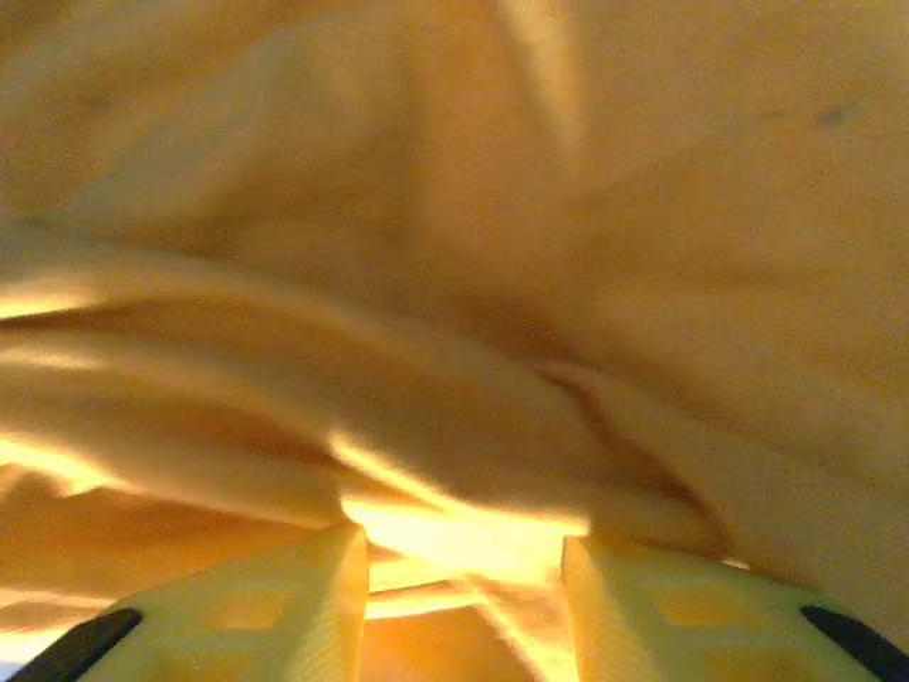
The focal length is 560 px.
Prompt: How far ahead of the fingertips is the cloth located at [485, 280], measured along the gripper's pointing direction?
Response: Around 2.5 centimeters

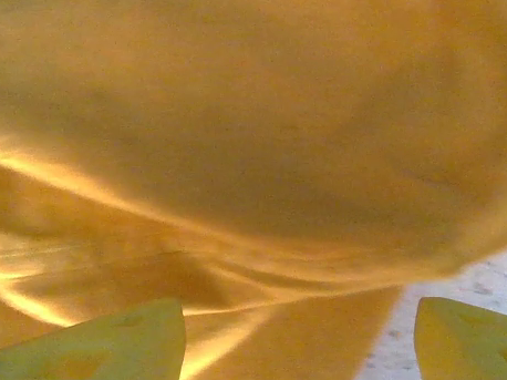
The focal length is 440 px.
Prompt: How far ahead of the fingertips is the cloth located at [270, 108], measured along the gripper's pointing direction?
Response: Around 3.4 centimeters

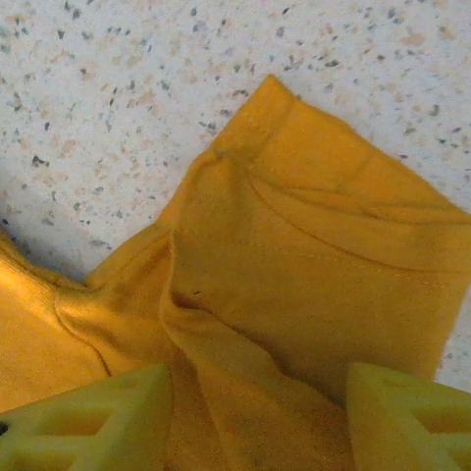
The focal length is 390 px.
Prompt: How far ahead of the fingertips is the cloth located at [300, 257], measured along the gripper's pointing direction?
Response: Around 2.5 centimeters

